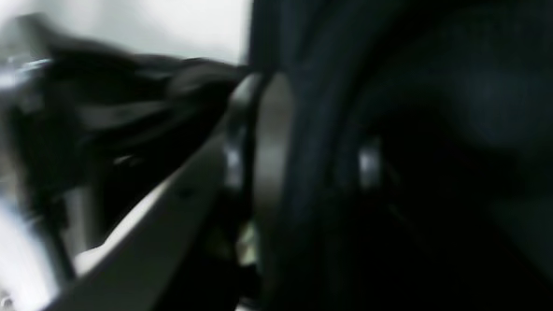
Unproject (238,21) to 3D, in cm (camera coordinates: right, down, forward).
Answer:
(-1.7, -6.2, 24.1)

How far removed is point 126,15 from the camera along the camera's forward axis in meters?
0.268

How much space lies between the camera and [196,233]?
77mm

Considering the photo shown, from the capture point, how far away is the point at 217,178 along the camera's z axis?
0.091m

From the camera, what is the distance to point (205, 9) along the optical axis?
0.814 ft

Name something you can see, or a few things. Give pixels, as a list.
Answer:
- T-shirt (539, 38)

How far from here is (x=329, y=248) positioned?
9.2cm

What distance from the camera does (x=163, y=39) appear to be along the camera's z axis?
25.8 cm

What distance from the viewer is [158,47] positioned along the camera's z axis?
0.259m

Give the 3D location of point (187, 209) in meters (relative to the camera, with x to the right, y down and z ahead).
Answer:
(-0.014, 0.009, 0.083)

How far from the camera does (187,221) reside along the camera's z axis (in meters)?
0.080
